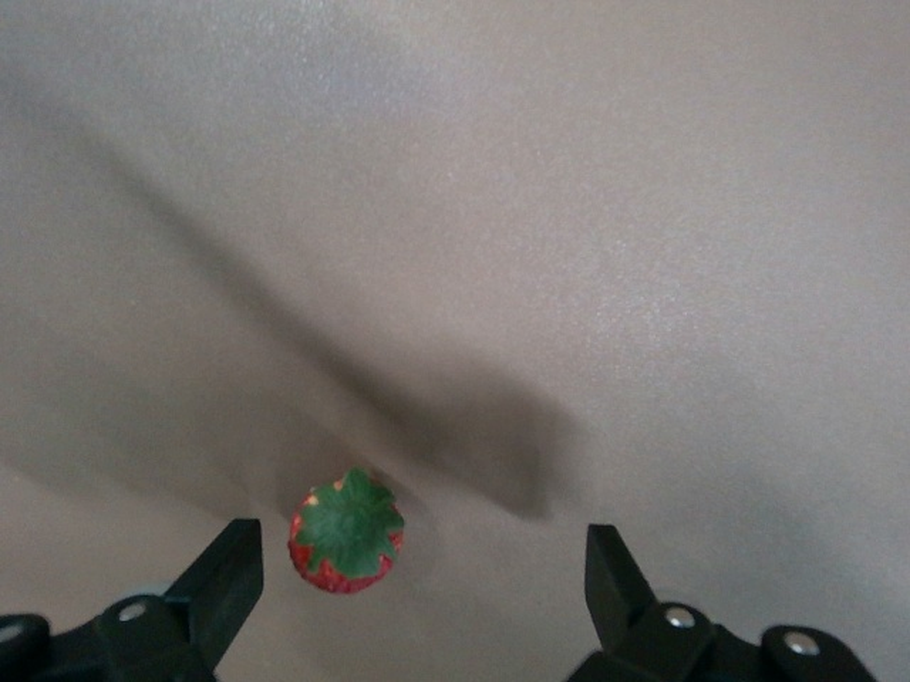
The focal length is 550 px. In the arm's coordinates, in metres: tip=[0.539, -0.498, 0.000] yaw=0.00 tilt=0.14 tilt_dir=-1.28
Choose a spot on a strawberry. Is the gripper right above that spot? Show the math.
Strawberry: at (346, 524)
Going straight down, the gripper lands at: (425, 547)
Error right in the image ≈ -0.020 m
Error up in the image ≈ 0.018 m
Image right, in the arm's axes = (cos(yaw), sin(yaw)) = (cos(0.00), sin(0.00)) = (1.000, 0.000)
Image up, in the arm's axes = (-sin(yaw), cos(yaw)) = (0.000, 1.000)
Move = error right · image right + error up · image up = -0.020 · (1.000, 0.000) + 0.018 · (0.000, 1.000) = (-0.020, 0.018) m
Goal = tip + move = (0.539, -0.498) + (-0.020, 0.018) = (0.519, -0.480) m
Length of the move = √((-0.020)² + 0.018²) = 0.027 m
Lined up (within 0.02 m)? 0.027 ≥ 0.02, so no
